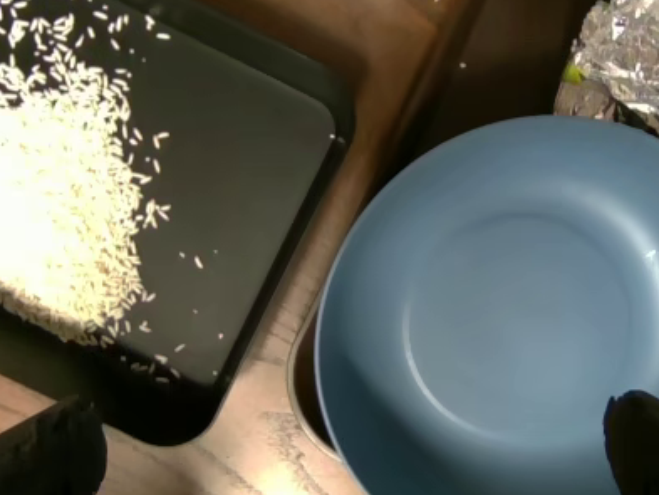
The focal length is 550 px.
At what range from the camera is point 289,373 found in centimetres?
28.5

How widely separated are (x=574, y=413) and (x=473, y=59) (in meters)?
0.190

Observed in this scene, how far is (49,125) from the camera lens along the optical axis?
27.7 cm

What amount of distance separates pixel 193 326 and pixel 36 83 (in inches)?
5.72

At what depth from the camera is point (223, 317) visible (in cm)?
28.4

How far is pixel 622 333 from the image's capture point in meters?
0.274

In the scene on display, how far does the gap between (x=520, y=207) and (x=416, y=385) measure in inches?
4.12

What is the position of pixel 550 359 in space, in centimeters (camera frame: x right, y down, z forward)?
(11.4, 5.8, 27.7)

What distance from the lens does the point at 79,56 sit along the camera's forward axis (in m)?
0.273

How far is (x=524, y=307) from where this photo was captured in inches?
10.82

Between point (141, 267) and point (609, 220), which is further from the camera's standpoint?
point (141, 267)

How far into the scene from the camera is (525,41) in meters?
0.267

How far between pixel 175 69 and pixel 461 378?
21.3cm

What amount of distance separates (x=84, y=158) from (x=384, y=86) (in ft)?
0.511

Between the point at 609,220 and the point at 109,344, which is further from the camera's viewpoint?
the point at 109,344

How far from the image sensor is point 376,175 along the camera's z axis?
27.6cm

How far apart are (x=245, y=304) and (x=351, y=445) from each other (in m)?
0.088

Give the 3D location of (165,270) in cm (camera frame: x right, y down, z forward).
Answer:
(-8.4, 1.2, 28.2)

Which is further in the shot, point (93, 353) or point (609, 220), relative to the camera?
point (93, 353)

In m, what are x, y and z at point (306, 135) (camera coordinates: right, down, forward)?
(-0.012, -0.057, 0.273)

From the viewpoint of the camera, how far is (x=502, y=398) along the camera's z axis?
28.0 cm
